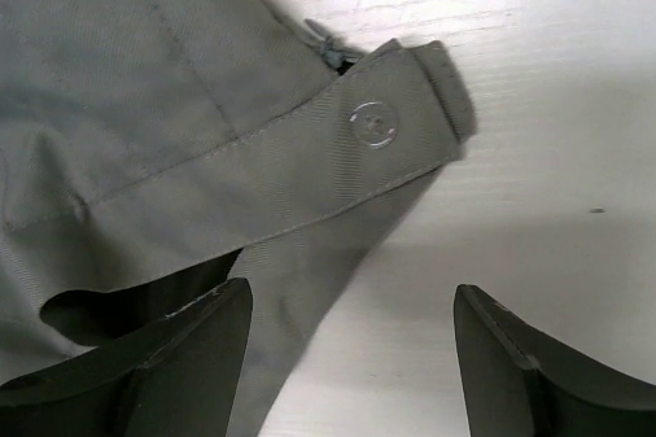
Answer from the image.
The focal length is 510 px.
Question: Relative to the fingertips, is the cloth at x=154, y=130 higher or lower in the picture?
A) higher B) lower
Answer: A

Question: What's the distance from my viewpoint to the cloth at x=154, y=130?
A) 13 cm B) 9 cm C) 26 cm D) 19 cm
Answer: D

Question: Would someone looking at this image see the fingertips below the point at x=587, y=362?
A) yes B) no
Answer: B

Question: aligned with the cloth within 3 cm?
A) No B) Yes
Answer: A

